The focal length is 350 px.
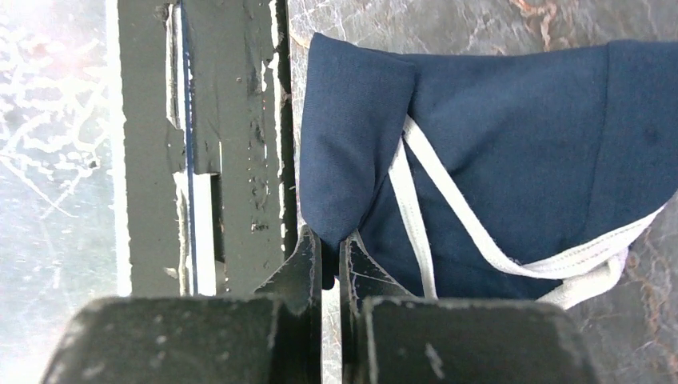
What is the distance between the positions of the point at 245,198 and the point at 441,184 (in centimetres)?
10.2

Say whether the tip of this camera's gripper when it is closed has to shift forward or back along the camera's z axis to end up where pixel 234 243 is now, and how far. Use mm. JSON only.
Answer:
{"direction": "forward", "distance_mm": 37}

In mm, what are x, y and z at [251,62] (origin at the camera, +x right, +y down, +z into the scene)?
(-45, -68, 181)

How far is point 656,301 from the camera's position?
4.57 inches

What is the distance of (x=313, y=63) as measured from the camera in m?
0.135

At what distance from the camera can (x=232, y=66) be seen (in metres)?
0.185

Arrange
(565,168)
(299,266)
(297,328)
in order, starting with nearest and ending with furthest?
1. (297,328)
2. (299,266)
3. (565,168)

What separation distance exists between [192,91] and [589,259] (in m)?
0.204

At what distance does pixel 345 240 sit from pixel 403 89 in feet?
0.206

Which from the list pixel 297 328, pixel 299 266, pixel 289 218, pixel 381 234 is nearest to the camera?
pixel 297 328

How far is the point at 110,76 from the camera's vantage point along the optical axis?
22.1 cm

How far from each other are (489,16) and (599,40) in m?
0.039

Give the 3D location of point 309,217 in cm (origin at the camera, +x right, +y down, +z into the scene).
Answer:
(-1.1, 0.9, 13.4)

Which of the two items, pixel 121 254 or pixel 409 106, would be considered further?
pixel 121 254

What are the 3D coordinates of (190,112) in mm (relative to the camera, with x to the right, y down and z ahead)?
(-84, -46, 197)

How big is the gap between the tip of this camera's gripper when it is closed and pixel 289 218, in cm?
3.3

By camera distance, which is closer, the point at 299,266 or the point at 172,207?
the point at 299,266

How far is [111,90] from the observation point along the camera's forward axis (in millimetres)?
221

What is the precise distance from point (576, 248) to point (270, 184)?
13.3cm

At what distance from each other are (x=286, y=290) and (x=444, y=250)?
0.267 feet

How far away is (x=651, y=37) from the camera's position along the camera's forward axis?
11.6cm

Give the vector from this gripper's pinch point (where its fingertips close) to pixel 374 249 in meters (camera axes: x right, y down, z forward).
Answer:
(0.018, 0.008, 0.002)

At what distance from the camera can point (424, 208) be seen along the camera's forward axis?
0.143 m

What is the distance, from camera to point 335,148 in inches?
5.29

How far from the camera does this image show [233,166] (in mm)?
186

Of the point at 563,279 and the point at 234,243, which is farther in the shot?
the point at 234,243

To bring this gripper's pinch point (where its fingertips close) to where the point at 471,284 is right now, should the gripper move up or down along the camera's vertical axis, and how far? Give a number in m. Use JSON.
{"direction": "down", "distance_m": 0.020}
